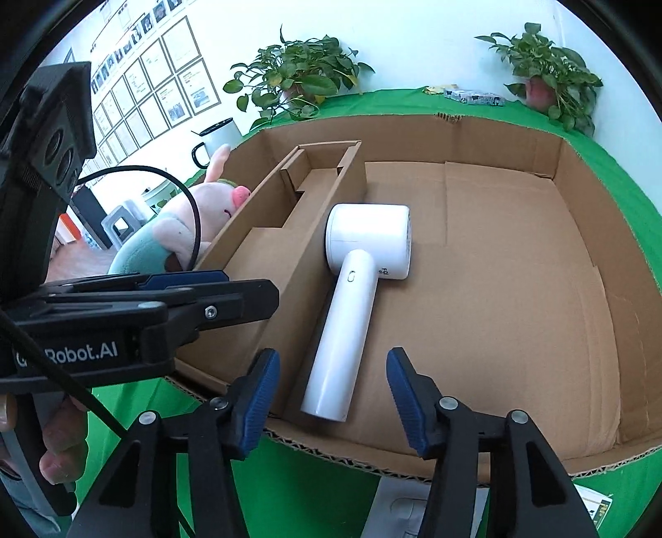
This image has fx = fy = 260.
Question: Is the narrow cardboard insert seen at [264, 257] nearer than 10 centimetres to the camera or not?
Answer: no

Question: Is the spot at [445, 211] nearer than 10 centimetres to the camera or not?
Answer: no

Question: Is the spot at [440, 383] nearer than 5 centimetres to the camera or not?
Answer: no

